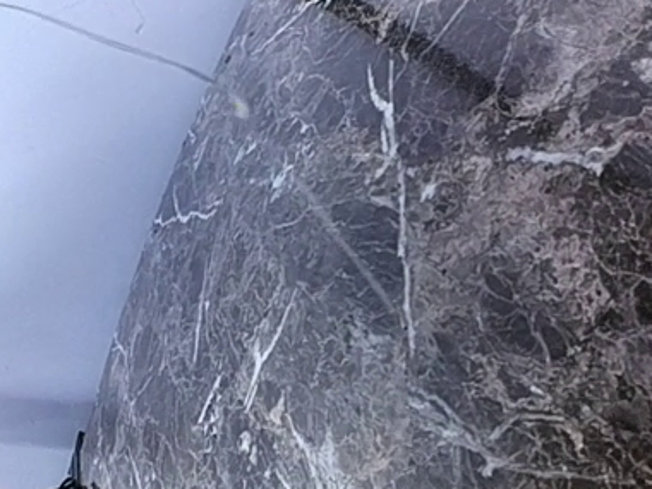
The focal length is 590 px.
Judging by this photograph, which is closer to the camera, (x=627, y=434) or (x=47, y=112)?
(x=627, y=434)

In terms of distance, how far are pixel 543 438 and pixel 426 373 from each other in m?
0.05

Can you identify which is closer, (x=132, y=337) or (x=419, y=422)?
(x=419, y=422)

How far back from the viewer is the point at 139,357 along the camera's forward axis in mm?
560

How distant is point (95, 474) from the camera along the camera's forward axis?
2.037 ft

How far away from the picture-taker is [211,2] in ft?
2.43

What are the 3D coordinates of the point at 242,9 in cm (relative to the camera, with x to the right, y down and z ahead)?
(-11.6, -32.1, 75.8)

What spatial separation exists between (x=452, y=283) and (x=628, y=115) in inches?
3.09

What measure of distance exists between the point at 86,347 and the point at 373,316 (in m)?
0.67

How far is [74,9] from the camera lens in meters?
0.68

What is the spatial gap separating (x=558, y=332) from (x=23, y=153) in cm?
72.6

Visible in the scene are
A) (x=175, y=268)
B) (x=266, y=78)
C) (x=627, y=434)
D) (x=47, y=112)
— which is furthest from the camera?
(x=47, y=112)

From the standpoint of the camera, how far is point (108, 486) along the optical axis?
533 millimetres

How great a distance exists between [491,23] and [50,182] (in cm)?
65.4

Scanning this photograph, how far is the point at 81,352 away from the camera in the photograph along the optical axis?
775 millimetres

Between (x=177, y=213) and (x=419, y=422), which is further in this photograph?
(x=177, y=213)

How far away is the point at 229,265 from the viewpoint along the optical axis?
1.299ft

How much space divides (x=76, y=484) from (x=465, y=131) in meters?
0.71

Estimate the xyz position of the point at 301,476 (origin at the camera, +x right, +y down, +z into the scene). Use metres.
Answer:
(-0.011, 0.096, 0.231)

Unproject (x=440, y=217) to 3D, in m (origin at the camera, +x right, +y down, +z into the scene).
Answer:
(0.041, -0.010, 0.207)

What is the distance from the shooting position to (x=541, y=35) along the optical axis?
0.618 ft

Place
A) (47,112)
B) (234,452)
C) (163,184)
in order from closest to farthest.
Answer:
1. (234,452)
2. (47,112)
3. (163,184)

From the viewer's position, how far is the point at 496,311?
0.17m
